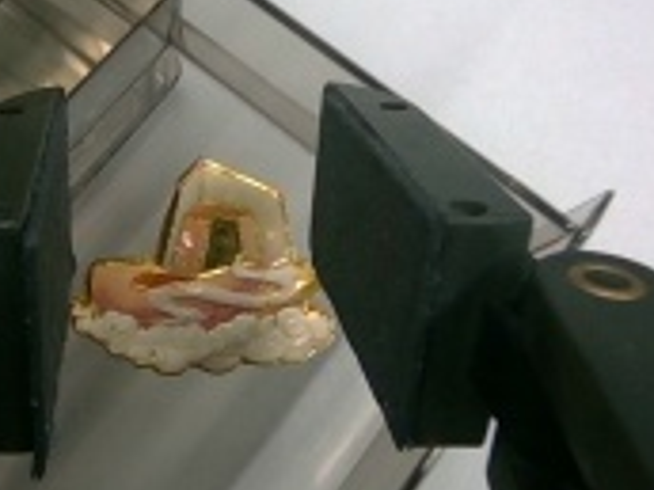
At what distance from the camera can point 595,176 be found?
0.619ft

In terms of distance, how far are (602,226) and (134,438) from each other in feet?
0.34

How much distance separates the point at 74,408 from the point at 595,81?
0.433ft

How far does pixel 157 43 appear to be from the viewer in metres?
0.16

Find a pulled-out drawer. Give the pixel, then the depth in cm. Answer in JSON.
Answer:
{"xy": [226, 476], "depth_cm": 15.5}

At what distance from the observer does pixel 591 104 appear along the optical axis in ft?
0.64

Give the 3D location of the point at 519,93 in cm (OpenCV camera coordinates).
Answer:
(4.0, -3.4, 19.2)

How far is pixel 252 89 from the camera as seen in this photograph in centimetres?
17.8

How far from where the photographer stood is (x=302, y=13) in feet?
0.62

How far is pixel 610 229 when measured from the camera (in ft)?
0.61

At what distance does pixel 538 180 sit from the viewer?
18.6cm

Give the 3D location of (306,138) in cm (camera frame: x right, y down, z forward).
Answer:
(-0.5, -2.3, 17.8)

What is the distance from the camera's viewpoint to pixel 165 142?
0.568ft
